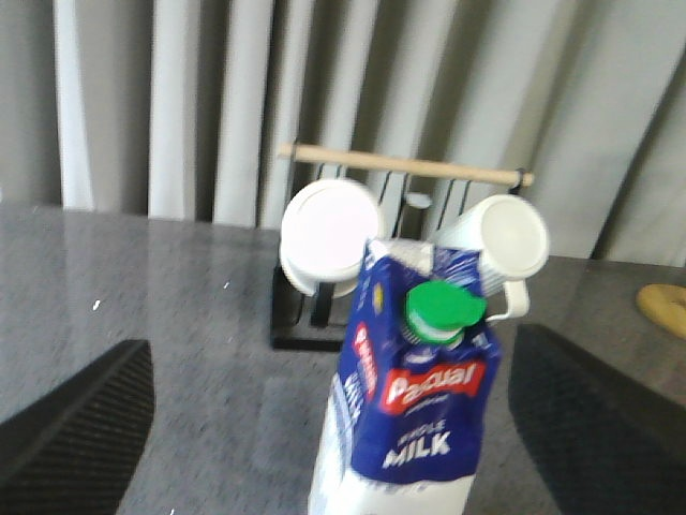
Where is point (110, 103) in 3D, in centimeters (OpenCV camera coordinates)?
(-28.0, -15.6, 63.6)

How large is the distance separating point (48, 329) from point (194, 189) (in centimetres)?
27.2

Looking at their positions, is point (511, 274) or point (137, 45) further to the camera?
point (137, 45)

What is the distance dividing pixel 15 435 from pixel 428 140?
661mm

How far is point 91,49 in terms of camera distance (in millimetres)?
597

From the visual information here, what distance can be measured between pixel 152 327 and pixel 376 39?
0.41 metres

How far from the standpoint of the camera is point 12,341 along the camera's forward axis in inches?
17.93

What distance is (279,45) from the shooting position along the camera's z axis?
2.024 feet

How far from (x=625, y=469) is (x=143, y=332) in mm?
481

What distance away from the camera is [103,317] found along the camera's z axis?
50.3 cm

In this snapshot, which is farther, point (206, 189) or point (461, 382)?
point (206, 189)

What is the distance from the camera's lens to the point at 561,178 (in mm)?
729

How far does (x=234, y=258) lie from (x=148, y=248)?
0.10 metres

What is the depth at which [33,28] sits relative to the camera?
61.1 cm

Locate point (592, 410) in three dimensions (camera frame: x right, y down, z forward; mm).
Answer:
(36, 26, 77)

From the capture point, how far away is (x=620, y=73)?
2.174 feet

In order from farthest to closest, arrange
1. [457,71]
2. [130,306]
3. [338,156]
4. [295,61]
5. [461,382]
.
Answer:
[457,71] → [295,61] → [130,306] → [338,156] → [461,382]

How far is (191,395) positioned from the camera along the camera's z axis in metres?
0.43

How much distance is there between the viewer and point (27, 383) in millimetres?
418

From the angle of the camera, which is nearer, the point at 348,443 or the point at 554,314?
the point at 348,443

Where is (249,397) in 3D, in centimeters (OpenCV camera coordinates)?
(-7.8, 13.6, 43.8)

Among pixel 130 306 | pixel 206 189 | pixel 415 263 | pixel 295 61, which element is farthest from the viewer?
pixel 206 189

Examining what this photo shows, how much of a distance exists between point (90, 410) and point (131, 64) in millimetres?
638
